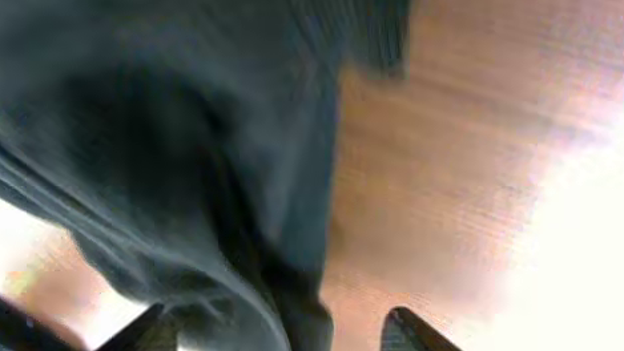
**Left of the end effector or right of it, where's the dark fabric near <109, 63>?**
left

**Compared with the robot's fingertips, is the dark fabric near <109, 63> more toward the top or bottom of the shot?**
top

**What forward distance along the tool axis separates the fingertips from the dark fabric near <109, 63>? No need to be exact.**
around 0.08m

